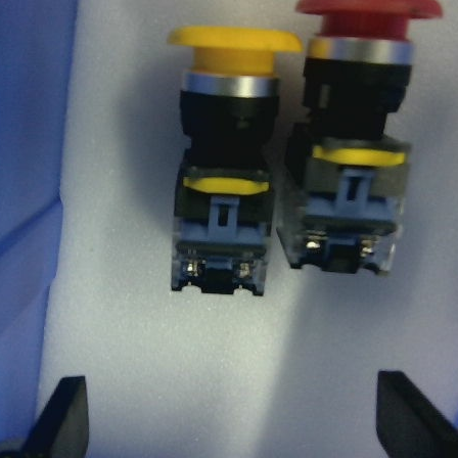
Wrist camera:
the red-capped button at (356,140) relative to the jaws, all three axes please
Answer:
3.6 cm to the right / 8.2 cm up / 1.2 cm back
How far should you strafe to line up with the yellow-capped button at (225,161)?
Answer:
0.2 cm to the left
